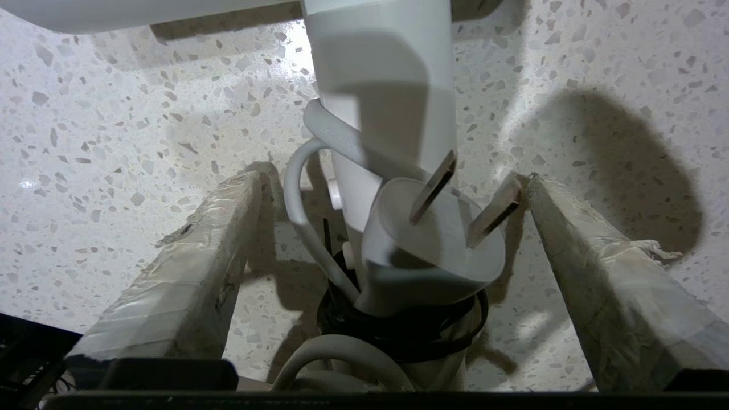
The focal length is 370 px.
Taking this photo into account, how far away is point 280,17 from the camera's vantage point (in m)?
0.11

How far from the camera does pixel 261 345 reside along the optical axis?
0.506 ft

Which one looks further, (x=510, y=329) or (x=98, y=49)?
(x=510, y=329)

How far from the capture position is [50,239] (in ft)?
0.45

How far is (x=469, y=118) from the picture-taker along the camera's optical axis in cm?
12.2

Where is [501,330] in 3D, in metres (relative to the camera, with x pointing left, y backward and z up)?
(-0.058, -0.154, -0.053)

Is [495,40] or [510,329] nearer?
[495,40]

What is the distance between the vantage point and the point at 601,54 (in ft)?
0.37

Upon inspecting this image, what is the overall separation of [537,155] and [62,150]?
0.16m

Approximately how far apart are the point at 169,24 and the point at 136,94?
0.98 inches

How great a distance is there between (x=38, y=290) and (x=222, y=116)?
0.11 meters

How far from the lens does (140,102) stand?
11.9 cm

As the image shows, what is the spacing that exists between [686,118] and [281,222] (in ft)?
0.47

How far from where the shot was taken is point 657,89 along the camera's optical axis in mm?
117

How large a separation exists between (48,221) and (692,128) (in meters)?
0.23

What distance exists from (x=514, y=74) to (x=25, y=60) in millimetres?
155

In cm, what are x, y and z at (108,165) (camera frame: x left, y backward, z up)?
(8.9, -12.6, 1.4)

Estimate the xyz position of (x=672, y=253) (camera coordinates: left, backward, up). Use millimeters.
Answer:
(-118, -139, -19)

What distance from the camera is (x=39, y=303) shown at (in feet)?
0.48

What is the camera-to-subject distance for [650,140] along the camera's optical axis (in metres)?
0.12
